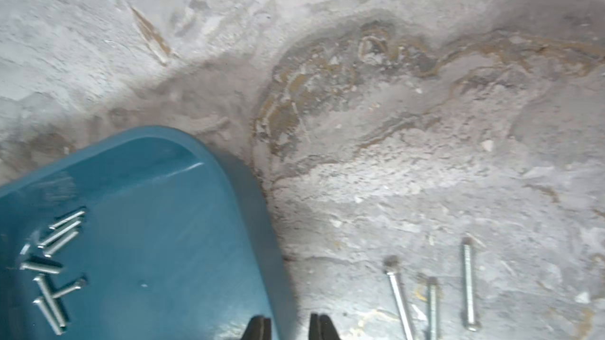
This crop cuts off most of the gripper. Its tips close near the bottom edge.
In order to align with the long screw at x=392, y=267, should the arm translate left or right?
Right.
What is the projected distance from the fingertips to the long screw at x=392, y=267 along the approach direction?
Roughly 8.1 centimetres.
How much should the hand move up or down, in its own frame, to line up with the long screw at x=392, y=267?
5.7 centimetres down.
